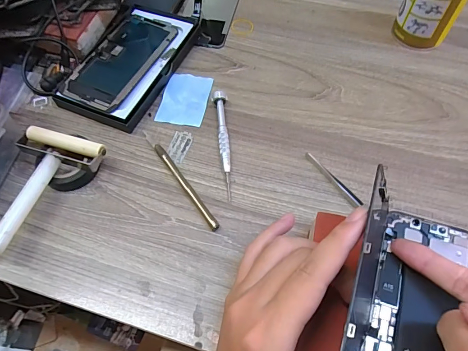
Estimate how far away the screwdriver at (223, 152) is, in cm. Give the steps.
Edge pixels: (221, 91), (228, 201)
Actual size parallel to the image plane: about 11.6 cm
Size in the image = sqrt((228 - 221)^2 + (201 - 91)^2) = 110 px
Focal length: about 350 px
Depth = focal length * actual size / size in the image = 350 * 11.6 / 110 = 36.9 cm
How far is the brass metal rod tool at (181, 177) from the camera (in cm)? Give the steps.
Edge pixels: (146, 132), (217, 230)
Actual size parallel to the image plane: about 12.1 cm
Size in the image = sqrt((217 - 146)^2 + (230 - 132)^2) = 121 px
Depth = focal length * actual size / size in the image = 350 * 12.1 / 121 = 35.0 cm
